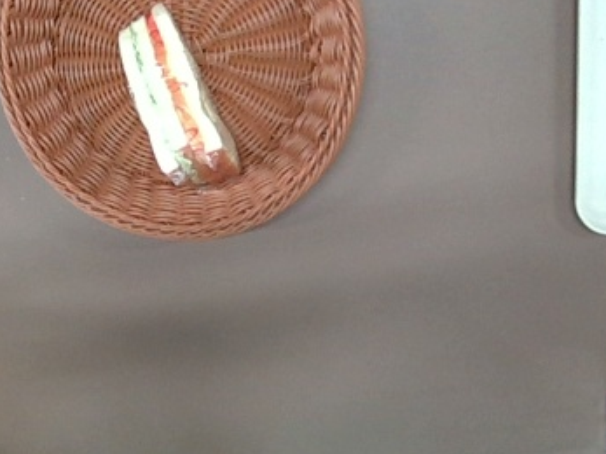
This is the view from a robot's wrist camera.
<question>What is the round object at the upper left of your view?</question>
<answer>It is a brown woven basket.</answer>
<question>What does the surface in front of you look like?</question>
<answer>It is a plain, smooth, grayish-brown surface.</answer>
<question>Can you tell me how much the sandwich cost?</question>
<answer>No, I can't tell its price from what I see.</answer>
<question>how far between the spot at pixel (86, 112) and the sandwich located at (179, 95)</question>
<answer>About 12.1cm</answer>
